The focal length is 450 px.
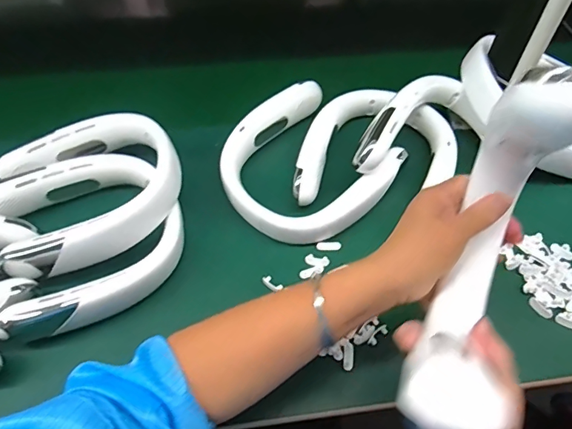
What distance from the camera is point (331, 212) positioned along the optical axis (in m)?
0.525

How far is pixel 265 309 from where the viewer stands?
1.184ft

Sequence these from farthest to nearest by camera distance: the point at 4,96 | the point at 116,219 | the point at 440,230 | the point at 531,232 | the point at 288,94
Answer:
the point at 4,96, the point at 288,94, the point at 531,232, the point at 116,219, the point at 440,230

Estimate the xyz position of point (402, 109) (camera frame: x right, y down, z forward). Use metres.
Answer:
(0.141, -0.127, 0.537)

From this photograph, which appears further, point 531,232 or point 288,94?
point 288,94

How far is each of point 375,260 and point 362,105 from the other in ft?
1.055

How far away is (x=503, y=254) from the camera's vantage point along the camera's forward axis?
1.740 feet

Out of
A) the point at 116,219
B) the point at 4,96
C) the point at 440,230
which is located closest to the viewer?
the point at 440,230

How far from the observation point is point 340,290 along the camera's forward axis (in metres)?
0.359

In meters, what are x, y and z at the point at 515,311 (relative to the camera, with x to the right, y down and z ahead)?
(0.258, 0.109, 0.490)

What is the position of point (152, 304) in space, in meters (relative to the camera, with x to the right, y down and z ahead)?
(-0.153, 0.104, 0.534)

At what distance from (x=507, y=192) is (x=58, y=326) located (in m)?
0.444

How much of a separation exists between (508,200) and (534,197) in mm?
262

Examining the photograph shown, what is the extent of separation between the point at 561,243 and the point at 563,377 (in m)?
0.165

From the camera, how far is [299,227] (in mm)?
518

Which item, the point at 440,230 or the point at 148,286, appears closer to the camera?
the point at 440,230

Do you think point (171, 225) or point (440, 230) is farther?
point (171, 225)

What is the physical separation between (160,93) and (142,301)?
43.4cm

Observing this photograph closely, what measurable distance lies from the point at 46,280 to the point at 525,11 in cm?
62.1

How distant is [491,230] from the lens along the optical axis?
1.216 ft

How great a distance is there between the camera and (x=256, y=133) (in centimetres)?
59.2

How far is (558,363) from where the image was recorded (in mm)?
459

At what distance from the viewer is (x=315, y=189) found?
553mm
